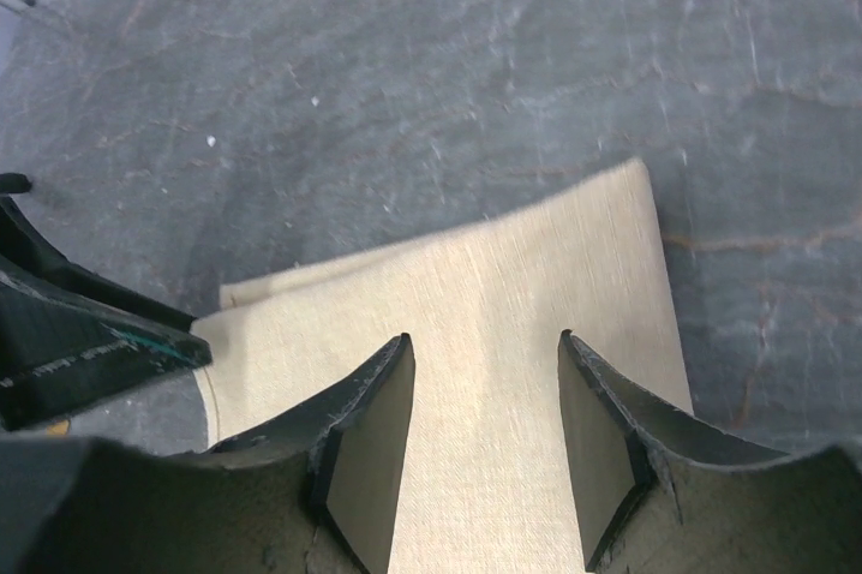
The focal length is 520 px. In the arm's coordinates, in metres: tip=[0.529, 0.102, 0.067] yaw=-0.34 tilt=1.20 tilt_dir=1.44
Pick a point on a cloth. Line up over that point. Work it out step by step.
Cloth: pixel (484, 286)
Spot straight below the gripper: (544, 362)
Error right in the image ≈ -0.022 m
Error up in the image ≈ 0.030 m
Image right, in the arm's axes = (cos(yaw), sin(yaw)) = (cos(-0.34), sin(-0.34)) = (0.943, -0.333)
Image up, in the arm's axes = (-sin(yaw), cos(yaw)) = (0.333, 0.943)
Move = error right · image right + error up · image up = -0.022 · (0.943, -0.333) + 0.030 · (0.333, 0.943) = (-0.011, 0.036) m
New position = tip + move = (0.529, 0.102) + (-0.011, 0.036) = (0.518, 0.138) m
Length of the move = √((-0.011)² + 0.036²) = 0.038 m
Lined up to begin with (within 0.02 m)? 0.038 ≥ 0.02, so no
